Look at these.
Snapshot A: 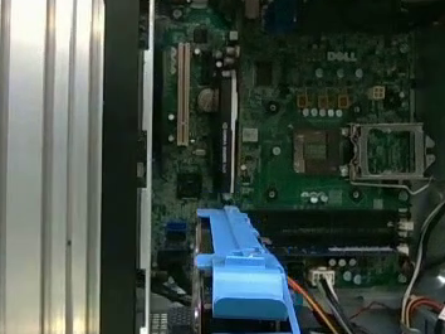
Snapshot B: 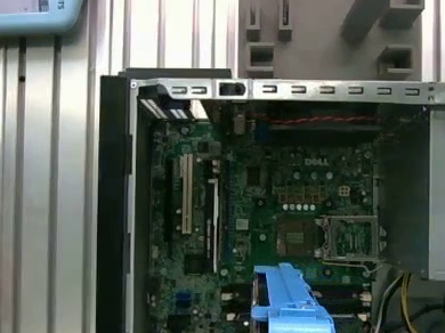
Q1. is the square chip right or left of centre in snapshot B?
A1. Right.

